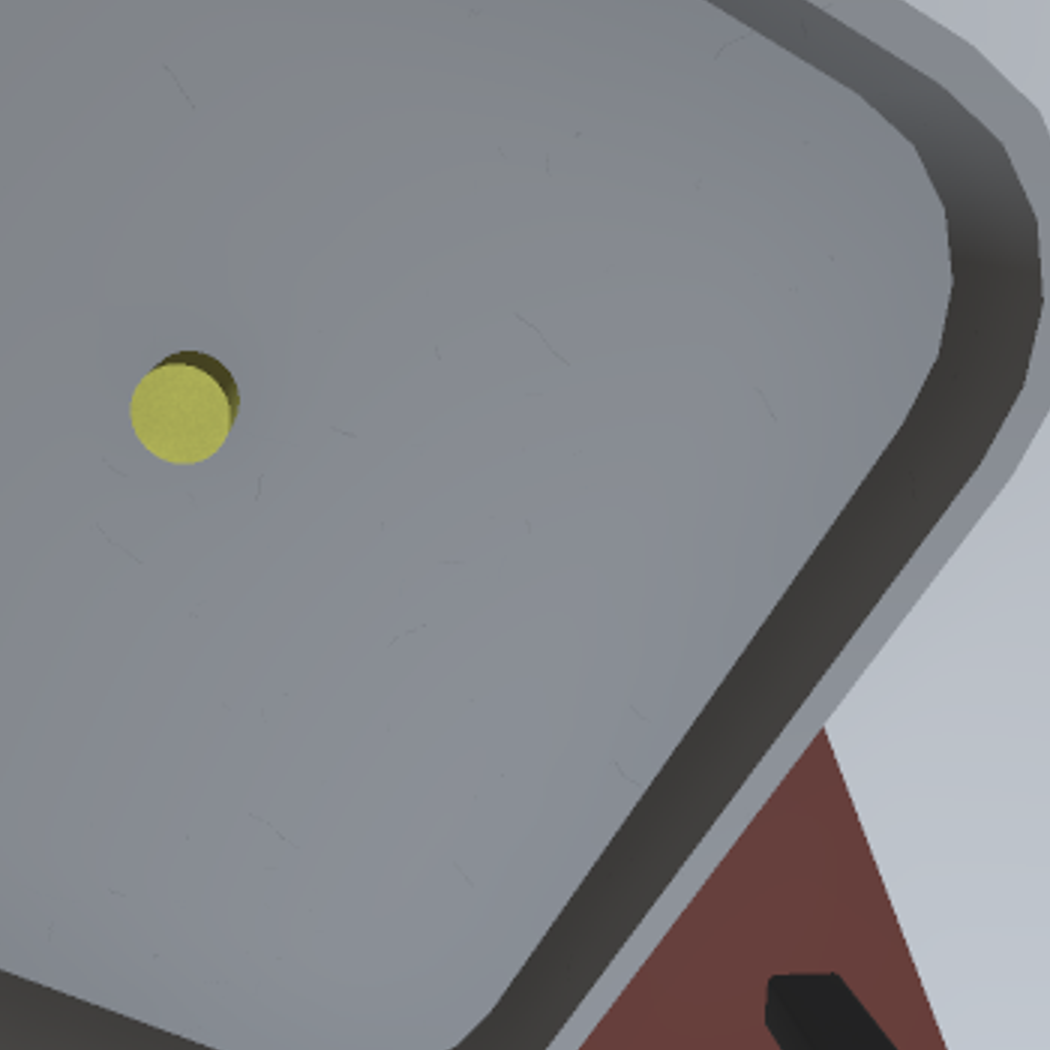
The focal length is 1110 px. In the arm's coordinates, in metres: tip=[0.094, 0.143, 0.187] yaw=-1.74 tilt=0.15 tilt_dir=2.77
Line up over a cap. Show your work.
Cap: pixel (184, 406)
Spot straight below the gripper: (369, 660)
Gap right in the image ≈ -0.031 m
Gap up in the image ≈ 0.058 m
Image right, in the arm's axes = (cos(yaw), sin(yaw)) = (cos(-1.74), sin(-1.74)) = (-0.168, -0.986)
Image up, in the arm's axes = (-sin(yaw), cos(yaw)) = (0.986, -0.168)
Move = gap right × image right + gap up × image up = -0.031 × (-0.168, -0.986) + 0.058 × (0.986, -0.168) = (0.062, 0.021) m
Target = tip + move = (0.094, 0.143) + (0.062, 0.021) = (0.156, 0.164) m
Distance to move = √(0.062² + 0.021²) = 0.065 m
Lined up before the move (within 0.02 m)? 0.065 ≥ 0.02, so no
